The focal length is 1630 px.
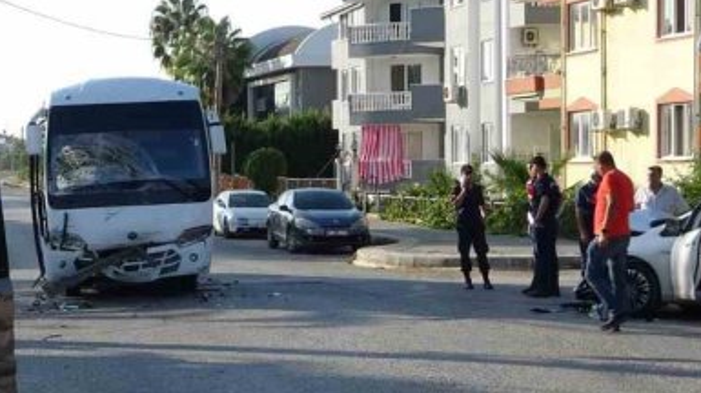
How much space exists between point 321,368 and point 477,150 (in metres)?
47.5

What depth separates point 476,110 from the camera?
63359 millimetres

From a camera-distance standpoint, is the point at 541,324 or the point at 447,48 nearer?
the point at 541,324

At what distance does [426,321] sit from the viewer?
62.9 feet

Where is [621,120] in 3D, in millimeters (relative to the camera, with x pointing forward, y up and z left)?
(47304, 2134, -7712)

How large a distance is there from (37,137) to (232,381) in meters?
10.0

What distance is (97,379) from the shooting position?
14045 mm

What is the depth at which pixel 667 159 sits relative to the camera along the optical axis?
4434 cm

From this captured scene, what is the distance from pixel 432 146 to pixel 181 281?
48075 mm

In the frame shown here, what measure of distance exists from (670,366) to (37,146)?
11.1 meters

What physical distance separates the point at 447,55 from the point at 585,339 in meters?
50.7

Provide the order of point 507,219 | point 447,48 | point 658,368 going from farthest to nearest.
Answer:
point 447,48, point 507,219, point 658,368

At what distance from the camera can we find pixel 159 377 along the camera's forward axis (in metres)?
14.1

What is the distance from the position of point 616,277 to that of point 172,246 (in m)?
7.19

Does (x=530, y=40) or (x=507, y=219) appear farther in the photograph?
(x=530, y=40)

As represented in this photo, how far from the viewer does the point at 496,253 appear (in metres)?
32.1

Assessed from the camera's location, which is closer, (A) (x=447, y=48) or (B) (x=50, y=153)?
(B) (x=50, y=153)

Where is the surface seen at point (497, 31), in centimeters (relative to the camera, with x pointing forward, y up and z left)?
(6107, 606, -541)

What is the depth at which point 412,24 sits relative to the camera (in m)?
72.0

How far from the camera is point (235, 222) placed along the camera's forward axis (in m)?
46.7

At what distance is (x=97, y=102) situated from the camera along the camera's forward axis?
23.0 meters

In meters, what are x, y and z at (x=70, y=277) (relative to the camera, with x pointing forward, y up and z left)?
(22.88, -1.14, 3.97)

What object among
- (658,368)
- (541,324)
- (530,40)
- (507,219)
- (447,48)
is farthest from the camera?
(447,48)
